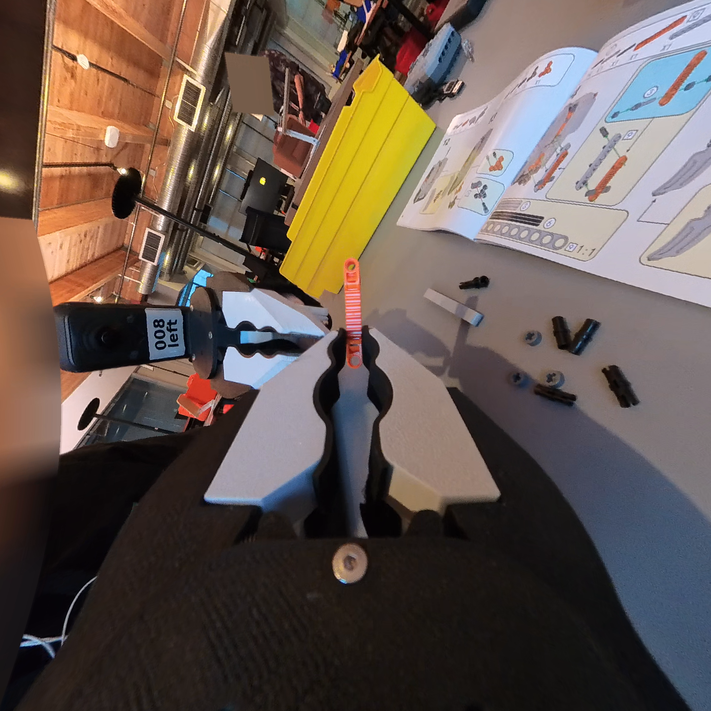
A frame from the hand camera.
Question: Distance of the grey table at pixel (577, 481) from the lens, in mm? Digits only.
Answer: 115

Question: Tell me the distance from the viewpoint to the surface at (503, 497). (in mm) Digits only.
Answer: 64

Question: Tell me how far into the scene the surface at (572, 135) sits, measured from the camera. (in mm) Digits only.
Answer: 169

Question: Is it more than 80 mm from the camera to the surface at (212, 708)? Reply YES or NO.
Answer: NO

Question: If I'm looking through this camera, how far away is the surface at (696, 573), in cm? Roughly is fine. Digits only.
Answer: 8

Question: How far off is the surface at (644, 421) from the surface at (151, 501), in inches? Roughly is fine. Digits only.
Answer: 6

